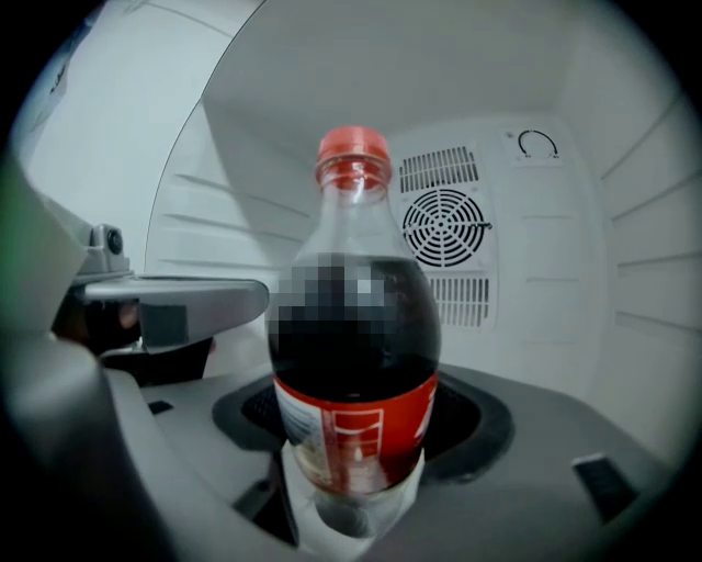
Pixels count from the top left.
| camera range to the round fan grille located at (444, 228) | 0.147 meters. |
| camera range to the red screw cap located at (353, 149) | 0.075 meters. |
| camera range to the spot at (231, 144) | 0.127 meters. |
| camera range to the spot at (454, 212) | 0.141 meters. |
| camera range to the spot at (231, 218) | 0.144 meters. |
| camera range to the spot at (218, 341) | 0.130 meters. |
